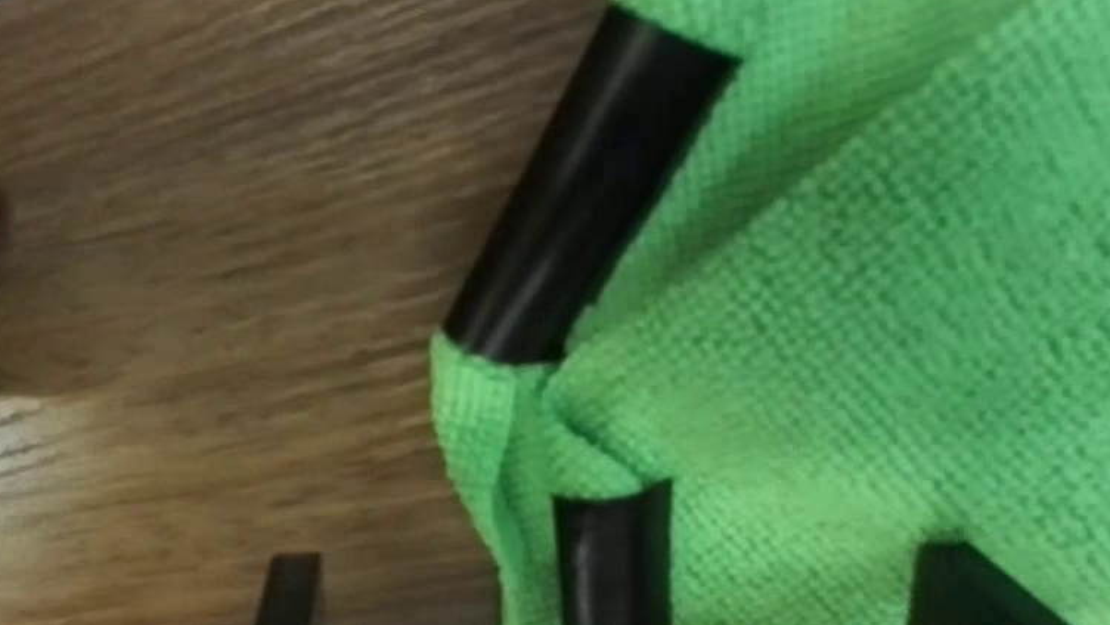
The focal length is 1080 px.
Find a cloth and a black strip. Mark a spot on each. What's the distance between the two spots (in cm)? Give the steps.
Cloth: at (986, 315), depth ≈ 14.3 cm
Black strip: at (651, 79), depth ≈ 13.4 cm
Difference in the image plane ≈ 5.4 cm
Depth difference = 14.3 − 13.4 = 0.9 cm
Total distance = √(difference in the image plane² + depth difference²) = √(5.4² + 0.9²) = 5.5 cm
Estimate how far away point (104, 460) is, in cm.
18.6
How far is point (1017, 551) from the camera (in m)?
0.153
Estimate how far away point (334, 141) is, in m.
0.156
